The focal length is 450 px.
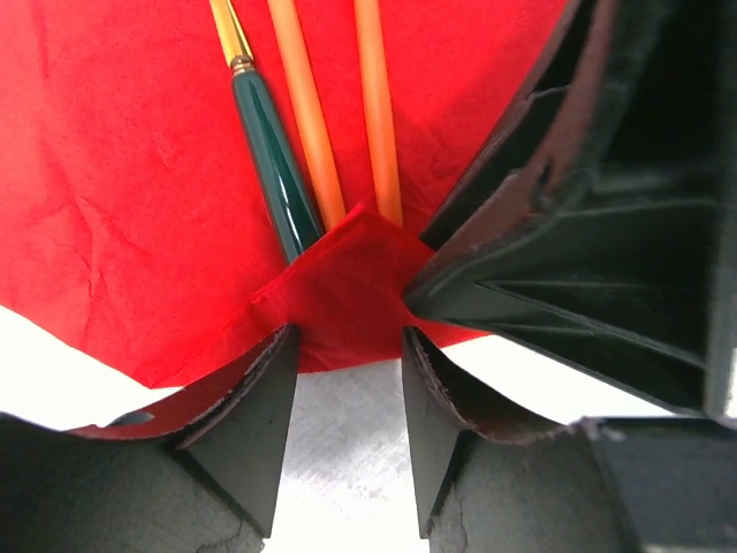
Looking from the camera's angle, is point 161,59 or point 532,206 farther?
point 161,59

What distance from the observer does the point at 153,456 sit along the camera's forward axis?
5.0 cm

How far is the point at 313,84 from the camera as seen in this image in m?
0.139

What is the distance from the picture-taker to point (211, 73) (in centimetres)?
13.7

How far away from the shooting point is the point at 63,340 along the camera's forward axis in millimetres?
141

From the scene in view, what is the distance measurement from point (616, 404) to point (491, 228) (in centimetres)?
13.1

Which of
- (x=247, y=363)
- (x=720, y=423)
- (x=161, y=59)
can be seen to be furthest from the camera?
(x=161, y=59)

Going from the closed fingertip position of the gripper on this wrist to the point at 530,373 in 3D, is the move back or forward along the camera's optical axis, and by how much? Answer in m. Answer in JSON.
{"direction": "forward", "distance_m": 0.020}

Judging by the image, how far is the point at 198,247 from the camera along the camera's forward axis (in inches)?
5.63

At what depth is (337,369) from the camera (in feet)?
0.517

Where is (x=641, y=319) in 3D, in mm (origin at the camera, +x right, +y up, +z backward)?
(51, -7, -84)

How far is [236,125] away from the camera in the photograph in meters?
0.140

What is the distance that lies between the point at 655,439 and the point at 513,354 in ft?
0.458

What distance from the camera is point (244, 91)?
0.435ft

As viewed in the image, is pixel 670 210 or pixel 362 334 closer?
pixel 670 210

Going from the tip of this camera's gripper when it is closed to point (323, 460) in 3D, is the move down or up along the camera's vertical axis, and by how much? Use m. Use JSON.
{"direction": "down", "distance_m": 0.047}

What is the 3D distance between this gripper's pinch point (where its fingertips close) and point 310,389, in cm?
2.6

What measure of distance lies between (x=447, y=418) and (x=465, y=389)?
1.8cm

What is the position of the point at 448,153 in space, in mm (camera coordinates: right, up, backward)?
(28, 43, -152)

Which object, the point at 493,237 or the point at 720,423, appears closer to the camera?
the point at 720,423

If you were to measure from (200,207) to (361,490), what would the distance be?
0.114 meters

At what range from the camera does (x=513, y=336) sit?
11.8 cm

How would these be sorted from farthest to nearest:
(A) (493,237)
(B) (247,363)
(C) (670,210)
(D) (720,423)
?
(B) (247,363) > (A) (493,237) > (C) (670,210) > (D) (720,423)

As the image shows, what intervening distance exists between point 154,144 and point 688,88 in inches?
5.28

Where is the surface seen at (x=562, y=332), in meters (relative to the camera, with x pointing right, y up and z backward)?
(0.048, -0.012, -0.111)

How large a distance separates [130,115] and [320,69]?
59 millimetres

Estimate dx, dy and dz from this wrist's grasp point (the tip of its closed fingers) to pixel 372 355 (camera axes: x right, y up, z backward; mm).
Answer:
(7, -7, -1)
